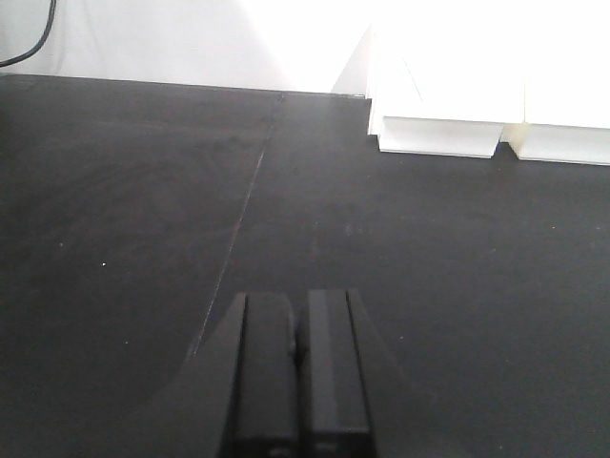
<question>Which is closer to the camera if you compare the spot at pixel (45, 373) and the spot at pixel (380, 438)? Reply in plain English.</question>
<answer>It looks like the spot at pixel (380, 438) is nearer.</answer>
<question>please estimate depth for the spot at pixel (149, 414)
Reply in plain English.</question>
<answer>2.8 inches from the camera.</answer>
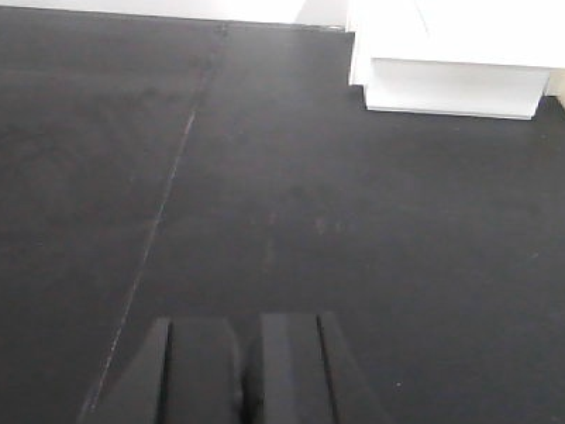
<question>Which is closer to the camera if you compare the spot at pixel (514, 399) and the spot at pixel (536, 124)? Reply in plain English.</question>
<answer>It looks like the spot at pixel (514, 399) is nearer.</answer>
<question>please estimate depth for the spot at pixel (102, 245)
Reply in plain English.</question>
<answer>15.2 inches from the camera.</answer>
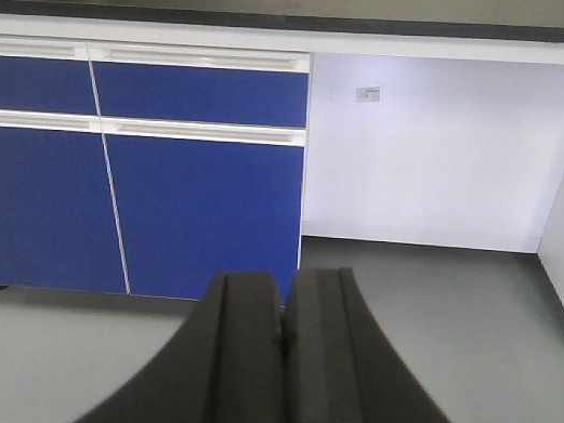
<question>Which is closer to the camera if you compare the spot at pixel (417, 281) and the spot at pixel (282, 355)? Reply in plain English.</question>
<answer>It looks like the spot at pixel (282, 355) is nearer.</answer>
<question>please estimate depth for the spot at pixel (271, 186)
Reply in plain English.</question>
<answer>41.6 inches from the camera.</answer>
